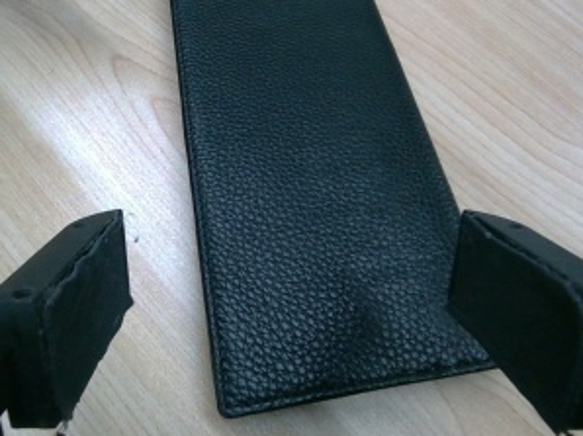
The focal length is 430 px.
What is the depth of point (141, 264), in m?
0.145
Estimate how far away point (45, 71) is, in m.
0.177
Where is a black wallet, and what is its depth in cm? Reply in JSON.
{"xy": [327, 212], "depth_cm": 14.5}
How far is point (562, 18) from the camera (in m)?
0.230
